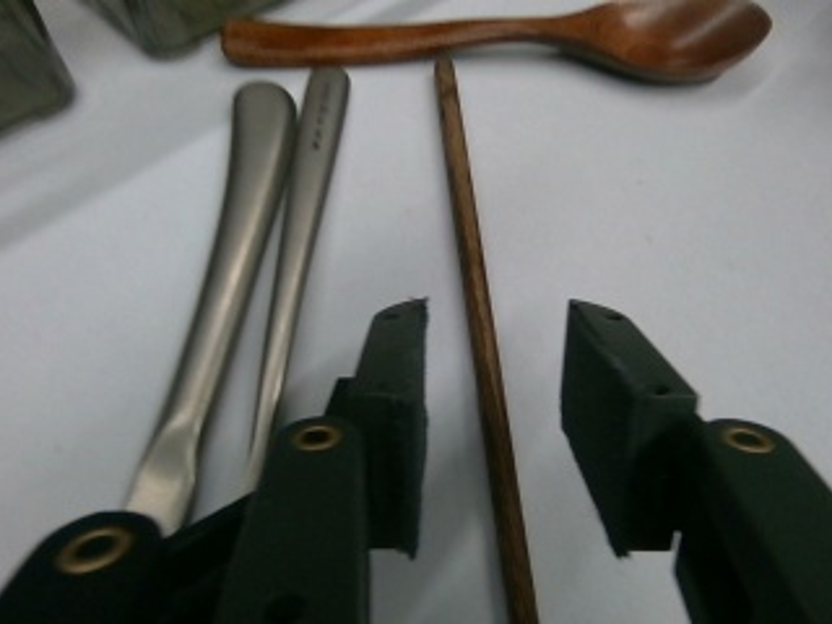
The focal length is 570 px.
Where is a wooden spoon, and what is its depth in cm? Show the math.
Position in the image: (659, 40)
Edge pixels: (222, 41), (757, 41)
Size in the image = 757 - 222 = 535 px
Real size ≈ 17.4 cm
Depth = focal length × real size / size in the image = 570 × 17.4 / 535 = 18.5 cm
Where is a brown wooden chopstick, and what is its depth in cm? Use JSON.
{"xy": [464, 206], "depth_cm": 15.7}
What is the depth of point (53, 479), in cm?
11.5
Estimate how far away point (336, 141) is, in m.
0.165
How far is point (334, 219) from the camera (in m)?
0.153
